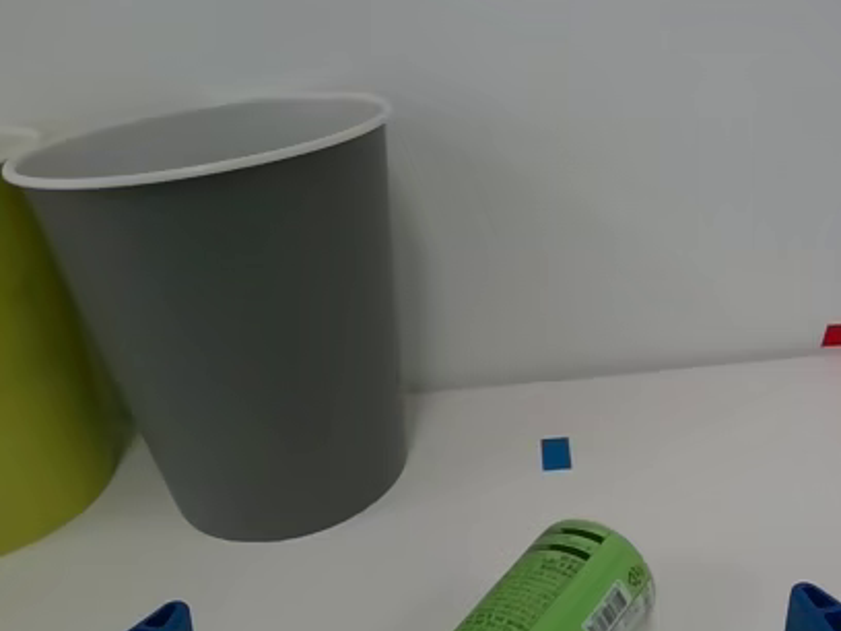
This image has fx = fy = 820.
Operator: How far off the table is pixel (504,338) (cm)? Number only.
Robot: 3.5
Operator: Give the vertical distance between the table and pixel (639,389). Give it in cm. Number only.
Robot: 0.0
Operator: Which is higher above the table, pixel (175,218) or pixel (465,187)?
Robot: pixel (175,218)
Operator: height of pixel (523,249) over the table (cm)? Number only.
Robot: 10.5
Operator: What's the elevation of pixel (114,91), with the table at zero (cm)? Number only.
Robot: 24.3
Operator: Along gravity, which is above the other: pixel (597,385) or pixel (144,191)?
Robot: pixel (144,191)
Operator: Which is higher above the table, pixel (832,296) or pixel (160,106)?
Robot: pixel (160,106)
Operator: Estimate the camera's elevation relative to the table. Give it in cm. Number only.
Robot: 30.5
